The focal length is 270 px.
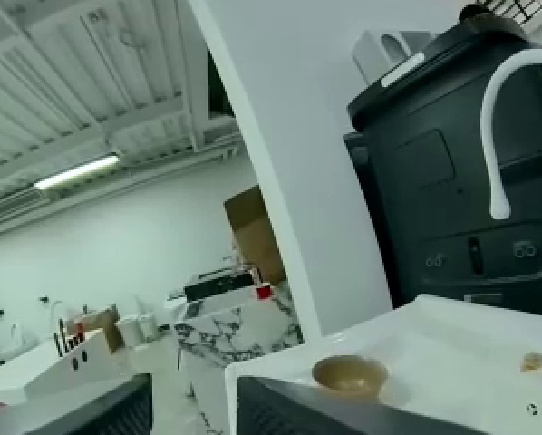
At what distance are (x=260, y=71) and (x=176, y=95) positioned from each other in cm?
280.6

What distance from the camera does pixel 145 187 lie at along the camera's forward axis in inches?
172.23

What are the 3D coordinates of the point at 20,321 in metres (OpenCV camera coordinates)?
(-4.419, 1.864, 3.387)

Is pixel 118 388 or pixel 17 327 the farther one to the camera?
pixel 17 327

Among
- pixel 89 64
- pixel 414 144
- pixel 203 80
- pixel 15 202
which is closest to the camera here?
pixel 414 144

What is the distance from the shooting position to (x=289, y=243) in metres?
0.867

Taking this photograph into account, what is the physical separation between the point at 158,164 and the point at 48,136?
6.259 ft

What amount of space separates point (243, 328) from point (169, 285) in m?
3.651

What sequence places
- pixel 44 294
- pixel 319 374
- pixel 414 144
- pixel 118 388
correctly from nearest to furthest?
1. pixel 118 388
2. pixel 319 374
3. pixel 414 144
4. pixel 44 294

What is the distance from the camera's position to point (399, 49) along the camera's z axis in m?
2.004

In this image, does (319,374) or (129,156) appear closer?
(319,374)

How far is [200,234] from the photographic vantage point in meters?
4.507

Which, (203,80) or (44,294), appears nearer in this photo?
(203,80)

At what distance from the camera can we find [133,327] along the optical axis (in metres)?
3.787

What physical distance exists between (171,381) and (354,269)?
2.357 m

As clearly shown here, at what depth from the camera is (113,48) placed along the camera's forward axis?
6.638 feet

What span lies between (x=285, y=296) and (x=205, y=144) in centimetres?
384.8

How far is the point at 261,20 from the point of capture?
89.1cm

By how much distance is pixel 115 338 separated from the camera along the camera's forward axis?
3696 millimetres

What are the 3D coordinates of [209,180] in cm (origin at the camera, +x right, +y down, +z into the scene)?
(-103.4, -65.2, 465.6)

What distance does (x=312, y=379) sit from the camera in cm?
46.3

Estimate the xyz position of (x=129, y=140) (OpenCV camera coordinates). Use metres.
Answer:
(-2.029, -1.200, 3.661)

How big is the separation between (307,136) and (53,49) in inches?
92.71
